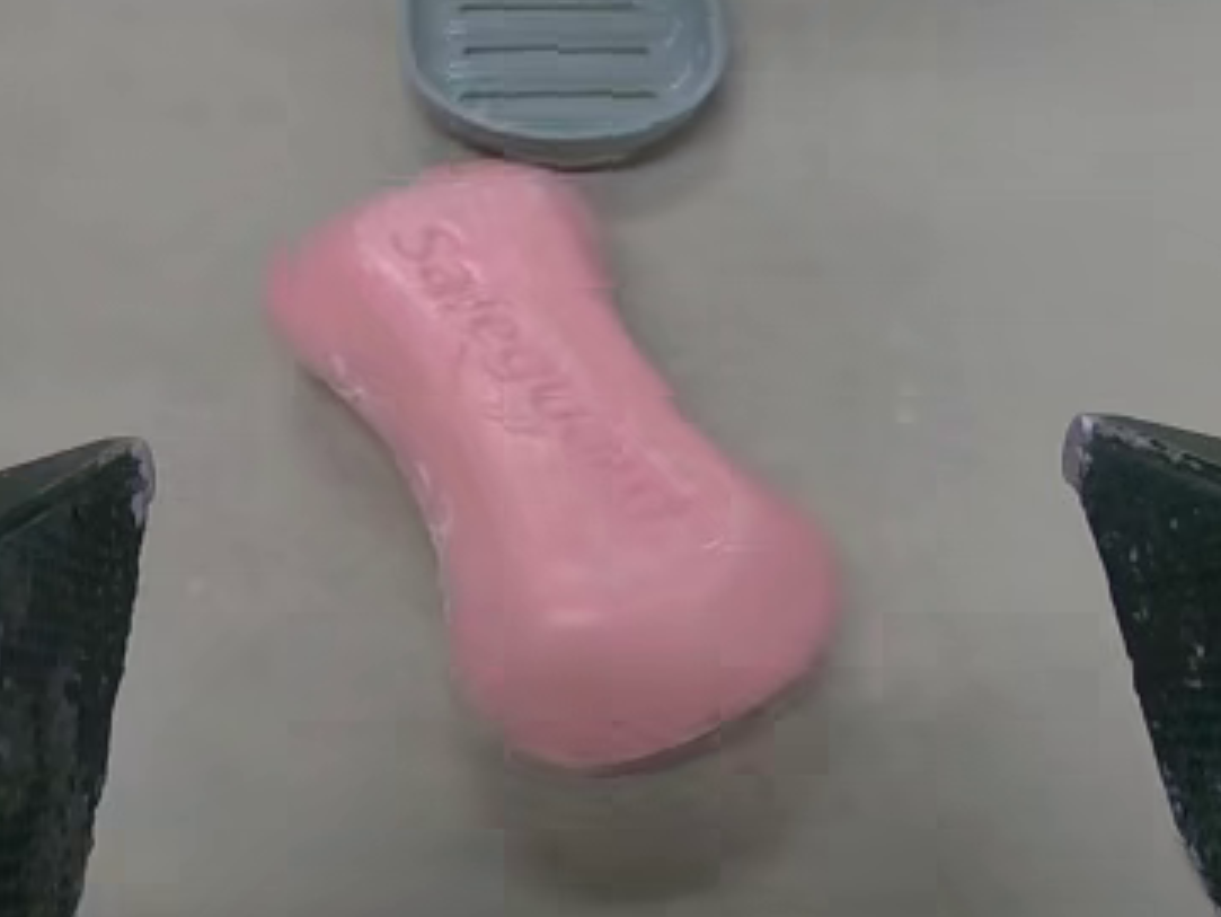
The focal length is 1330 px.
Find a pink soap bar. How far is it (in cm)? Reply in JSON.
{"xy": [634, 593], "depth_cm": 14.9}
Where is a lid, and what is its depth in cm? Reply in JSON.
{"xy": [566, 38], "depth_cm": 23.9}
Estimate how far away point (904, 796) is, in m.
0.16
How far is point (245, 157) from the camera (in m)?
0.22
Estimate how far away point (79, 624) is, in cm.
8.5
